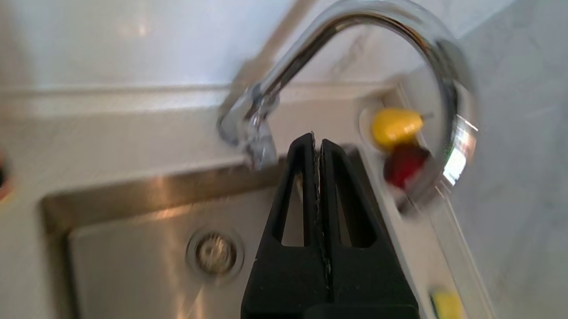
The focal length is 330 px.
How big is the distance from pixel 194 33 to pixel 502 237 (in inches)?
23.52

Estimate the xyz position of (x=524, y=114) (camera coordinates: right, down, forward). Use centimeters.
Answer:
(38.3, -7.2, 53.1)

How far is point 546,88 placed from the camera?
502 mm

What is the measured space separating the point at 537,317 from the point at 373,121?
43.8 centimetres

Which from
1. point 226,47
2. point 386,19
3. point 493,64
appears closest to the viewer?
point 386,19

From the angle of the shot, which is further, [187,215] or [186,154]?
[187,215]

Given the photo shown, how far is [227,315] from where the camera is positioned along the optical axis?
0.63m

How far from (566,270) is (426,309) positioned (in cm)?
22.1

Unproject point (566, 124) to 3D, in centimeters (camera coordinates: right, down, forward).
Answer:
(41.5, -5.1, 48.8)

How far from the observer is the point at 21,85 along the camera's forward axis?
0.35 m

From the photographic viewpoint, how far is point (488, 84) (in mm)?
569

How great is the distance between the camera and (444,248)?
26.10 inches

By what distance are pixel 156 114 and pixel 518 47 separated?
0.57 meters

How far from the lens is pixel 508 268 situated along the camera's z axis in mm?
582

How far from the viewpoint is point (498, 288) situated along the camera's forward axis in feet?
1.97

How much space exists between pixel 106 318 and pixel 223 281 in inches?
8.12

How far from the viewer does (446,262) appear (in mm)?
659

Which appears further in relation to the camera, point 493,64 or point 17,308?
point 493,64

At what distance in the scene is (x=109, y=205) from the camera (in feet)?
1.60

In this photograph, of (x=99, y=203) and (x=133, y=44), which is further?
(x=99, y=203)

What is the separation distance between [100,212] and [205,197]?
19.6cm

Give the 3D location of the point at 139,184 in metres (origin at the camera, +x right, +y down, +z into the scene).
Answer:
(-0.199, 0.034, 0.452)

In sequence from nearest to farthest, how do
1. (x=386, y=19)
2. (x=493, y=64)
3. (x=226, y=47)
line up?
(x=386, y=19) → (x=226, y=47) → (x=493, y=64)
